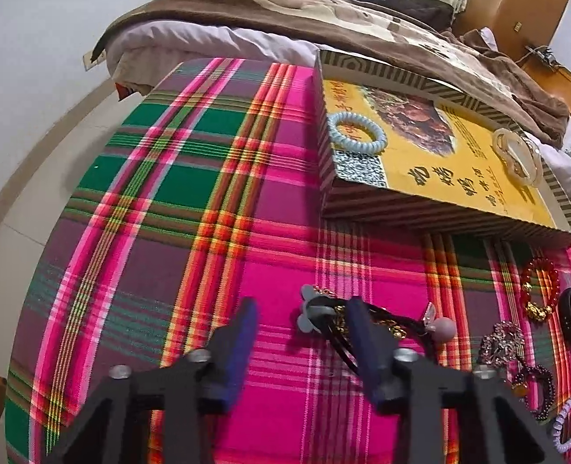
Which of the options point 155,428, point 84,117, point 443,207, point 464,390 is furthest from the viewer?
point 84,117

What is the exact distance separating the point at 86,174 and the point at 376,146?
230mm

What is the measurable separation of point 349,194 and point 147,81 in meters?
0.642

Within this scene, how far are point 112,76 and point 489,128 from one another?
2.696ft

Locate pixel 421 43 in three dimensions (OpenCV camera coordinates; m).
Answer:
(0.548, -0.785, 0.816)

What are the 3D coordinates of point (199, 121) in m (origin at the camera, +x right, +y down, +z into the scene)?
(-0.073, -0.092, 0.208)

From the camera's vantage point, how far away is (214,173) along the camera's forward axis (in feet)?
0.581

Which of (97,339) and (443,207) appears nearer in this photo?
(97,339)

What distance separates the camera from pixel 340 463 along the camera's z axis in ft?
0.292

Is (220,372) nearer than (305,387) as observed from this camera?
Yes

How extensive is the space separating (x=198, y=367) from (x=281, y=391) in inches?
2.12

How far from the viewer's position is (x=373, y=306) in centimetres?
13.3

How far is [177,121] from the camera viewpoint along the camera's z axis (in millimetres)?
205

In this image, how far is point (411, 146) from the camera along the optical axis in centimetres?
22.3

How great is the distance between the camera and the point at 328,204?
0.509 feet

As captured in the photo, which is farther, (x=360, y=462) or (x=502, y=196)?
(x=502, y=196)

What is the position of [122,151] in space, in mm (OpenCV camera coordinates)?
(-129, -62, 179)

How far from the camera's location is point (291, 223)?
0.161m

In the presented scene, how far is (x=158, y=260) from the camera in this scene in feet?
0.447

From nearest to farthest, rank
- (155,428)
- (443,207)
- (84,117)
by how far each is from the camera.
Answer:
(155,428) < (443,207) < (84,117)

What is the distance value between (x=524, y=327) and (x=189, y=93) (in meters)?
0.364

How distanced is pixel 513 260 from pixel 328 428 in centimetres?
20.1

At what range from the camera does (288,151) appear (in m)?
0.199
